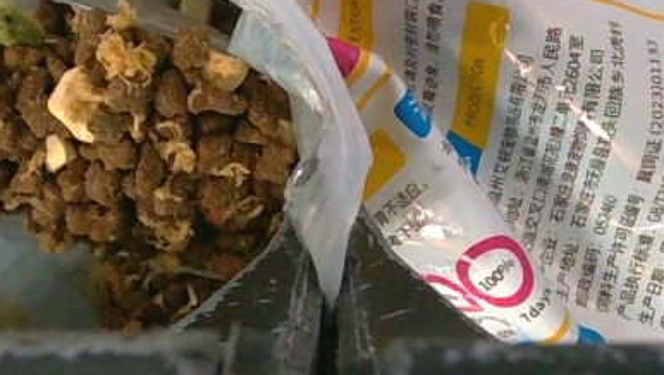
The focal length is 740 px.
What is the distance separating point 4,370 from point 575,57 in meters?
0.15

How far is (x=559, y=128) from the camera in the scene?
16.0 cm

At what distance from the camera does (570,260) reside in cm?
16.6

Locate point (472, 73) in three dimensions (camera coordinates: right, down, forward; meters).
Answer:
(0.030, -0.025, 0.157)

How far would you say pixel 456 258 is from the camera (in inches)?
5.90

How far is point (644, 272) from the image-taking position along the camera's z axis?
16.8 centimetres

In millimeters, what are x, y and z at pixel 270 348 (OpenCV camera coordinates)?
(-6, 16, 76)

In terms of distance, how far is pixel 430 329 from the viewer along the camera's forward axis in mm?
82

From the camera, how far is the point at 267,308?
89 millimetres

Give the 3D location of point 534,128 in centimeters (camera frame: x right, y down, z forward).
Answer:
(4.4, -1.3, 16.0)

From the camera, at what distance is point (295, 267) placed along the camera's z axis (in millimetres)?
103

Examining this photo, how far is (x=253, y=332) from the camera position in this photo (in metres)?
0.08

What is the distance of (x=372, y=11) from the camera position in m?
0.15
